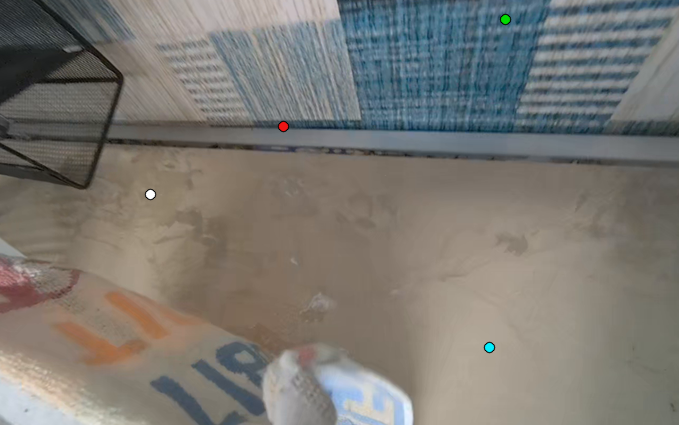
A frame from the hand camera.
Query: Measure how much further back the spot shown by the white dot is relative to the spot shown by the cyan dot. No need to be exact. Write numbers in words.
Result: Fourteen centimetres
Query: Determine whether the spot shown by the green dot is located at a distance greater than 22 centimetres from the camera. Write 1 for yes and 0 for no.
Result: 1
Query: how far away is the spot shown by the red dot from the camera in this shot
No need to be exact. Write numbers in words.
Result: Forty-three centimetres
